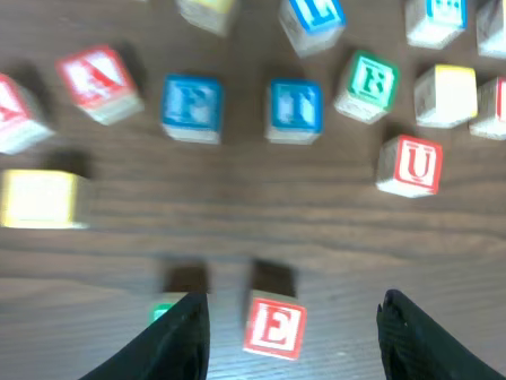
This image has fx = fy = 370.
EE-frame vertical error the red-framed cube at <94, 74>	up by 36 millimetres
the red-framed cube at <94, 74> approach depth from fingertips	137 millimetres
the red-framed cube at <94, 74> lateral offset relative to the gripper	left by 109 millimetres
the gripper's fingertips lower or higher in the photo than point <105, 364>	higher
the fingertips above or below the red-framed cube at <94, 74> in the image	below
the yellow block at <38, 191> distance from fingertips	165 millimetres
